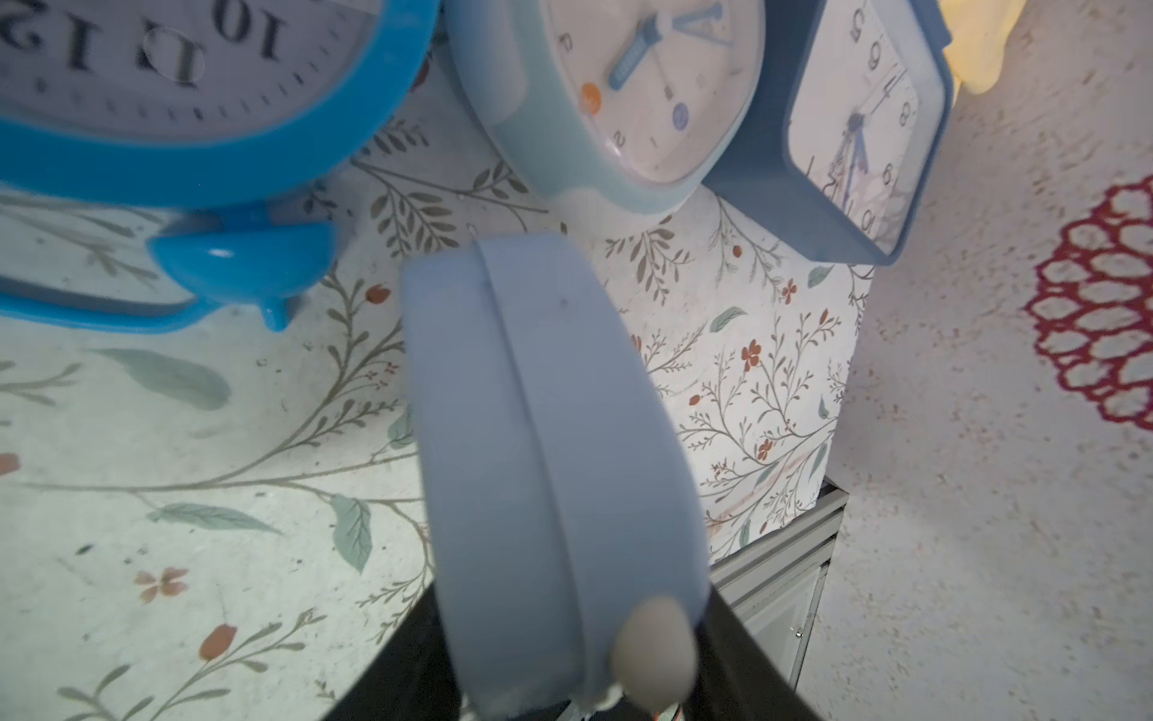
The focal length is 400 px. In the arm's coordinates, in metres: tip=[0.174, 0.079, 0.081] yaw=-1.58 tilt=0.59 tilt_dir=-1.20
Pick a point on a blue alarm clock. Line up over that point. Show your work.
Blue alarm clock: at (174, 103)
Going straight down, the gripper lands at: (473, 449)
Error right in the image ~ -0.061 m
Error up in the image ~ 0.095 m
Image right, in the arm's axes = (cos(yaw), sin(yaw)) = (cos(-1.58), sin(-1.58)) = (-0.009, -1.000)
Image up, in the arm's axes = (-sin(yaw), cos(yaw)) = (1.000, -0.009)
Move = error right * image right + error up * image up = -0.061 * (-0.009, -1.000) + 0.095 * (1.000, -0.009) = (0.096, 0.060) m
Goal = tip + move = (0.174, 0.079) + (0.096, 0.060) = (0.270, 0.139) m
Distance to move = sqrt(0.096**2 + 0.060**2) = 0.113 m
Lined up before the move (within 0.02 m)? 0.113 >= 0.02, so no
